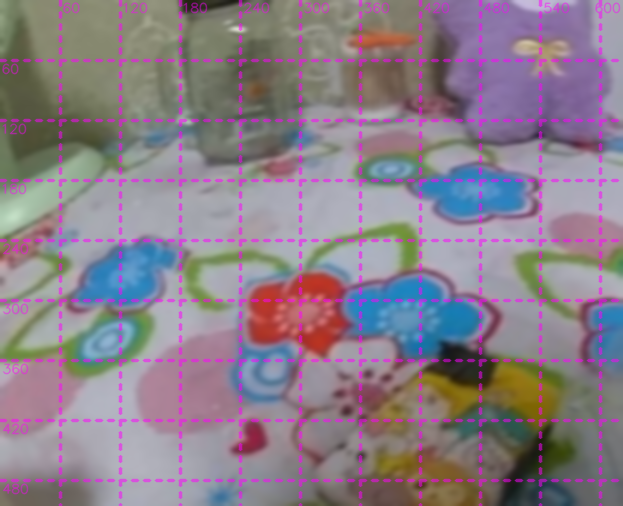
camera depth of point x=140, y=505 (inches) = 7.3
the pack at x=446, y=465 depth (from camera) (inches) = 5.9
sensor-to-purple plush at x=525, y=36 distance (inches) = 16.2
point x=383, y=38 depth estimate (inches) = 17.7
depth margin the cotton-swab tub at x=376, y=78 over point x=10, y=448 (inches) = 10.2
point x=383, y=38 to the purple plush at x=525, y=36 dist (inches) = 4.4
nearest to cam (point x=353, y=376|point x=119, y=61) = point x=353, y=376
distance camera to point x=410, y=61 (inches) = 21.7
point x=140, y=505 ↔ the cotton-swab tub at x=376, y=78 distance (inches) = 15.6
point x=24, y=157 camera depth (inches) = 21.7
